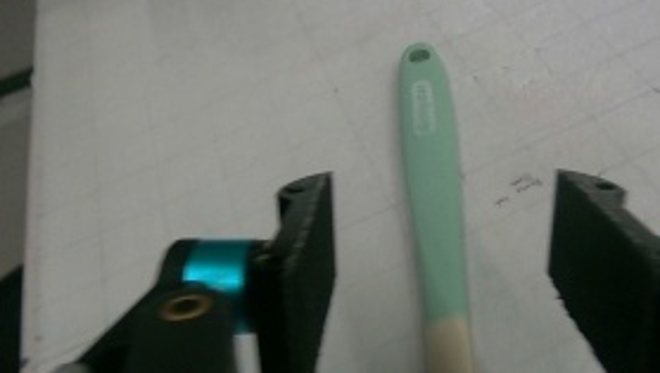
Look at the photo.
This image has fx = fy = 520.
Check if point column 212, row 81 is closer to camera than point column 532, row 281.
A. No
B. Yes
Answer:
A. No
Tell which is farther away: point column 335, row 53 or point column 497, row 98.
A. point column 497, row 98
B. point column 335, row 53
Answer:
B. point column 335, row 53
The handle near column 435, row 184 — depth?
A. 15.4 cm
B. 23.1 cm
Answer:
A. 15.4 cm
